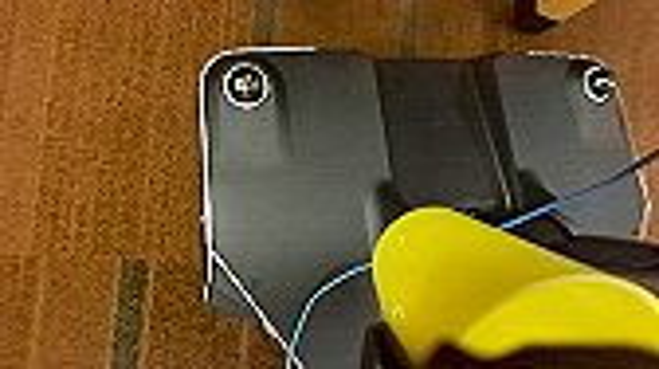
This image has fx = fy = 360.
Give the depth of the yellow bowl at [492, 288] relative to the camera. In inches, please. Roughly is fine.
The distance between the lens and the yellow bowl at [492, 288] is 5 inches.
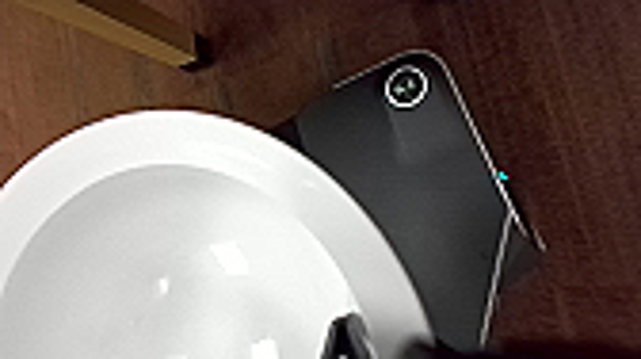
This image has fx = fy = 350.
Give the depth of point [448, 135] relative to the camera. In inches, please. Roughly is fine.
The distance between the lens and point [448, 135] is 16 inches.
